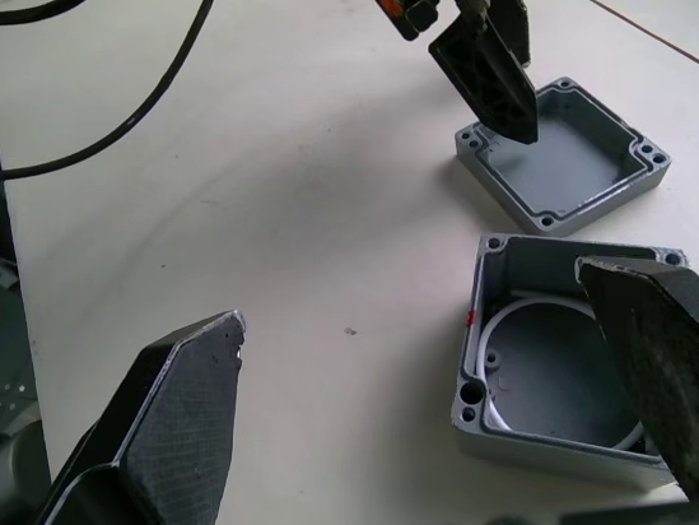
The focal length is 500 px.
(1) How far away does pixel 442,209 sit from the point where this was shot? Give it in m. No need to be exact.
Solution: About 0.25 m
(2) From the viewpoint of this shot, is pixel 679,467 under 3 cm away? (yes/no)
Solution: No
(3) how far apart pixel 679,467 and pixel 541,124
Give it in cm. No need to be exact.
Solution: About 23 cm
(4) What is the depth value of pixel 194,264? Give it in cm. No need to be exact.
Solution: About 27 cm
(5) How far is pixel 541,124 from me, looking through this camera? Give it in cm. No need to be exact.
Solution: About 27 cm
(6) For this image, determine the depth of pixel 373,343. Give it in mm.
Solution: About 219 mm
